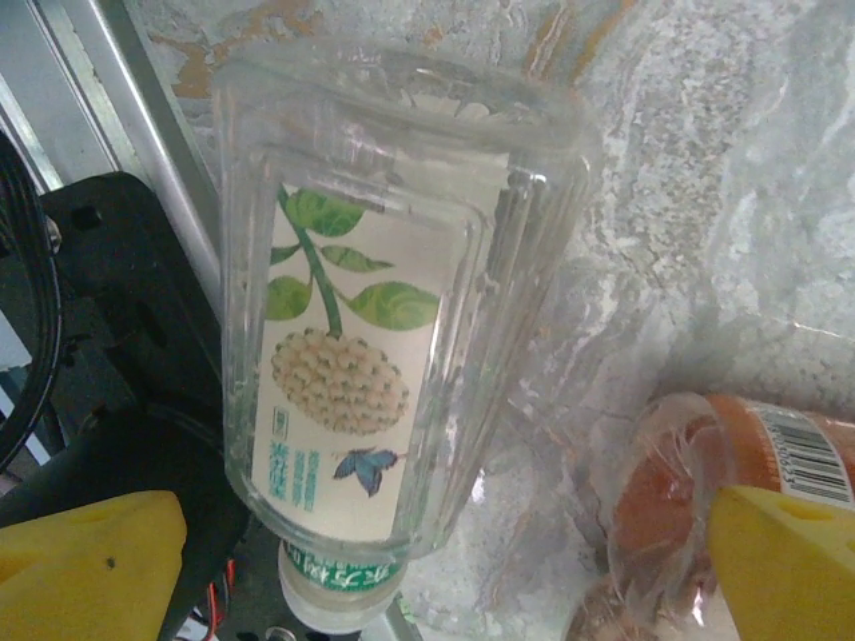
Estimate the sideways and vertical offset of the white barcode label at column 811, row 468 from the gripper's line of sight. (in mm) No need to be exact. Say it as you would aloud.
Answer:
Seventy-one millimetres right, four millimetres up.
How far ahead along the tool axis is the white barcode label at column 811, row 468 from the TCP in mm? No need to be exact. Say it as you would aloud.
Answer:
Nine millimetres.
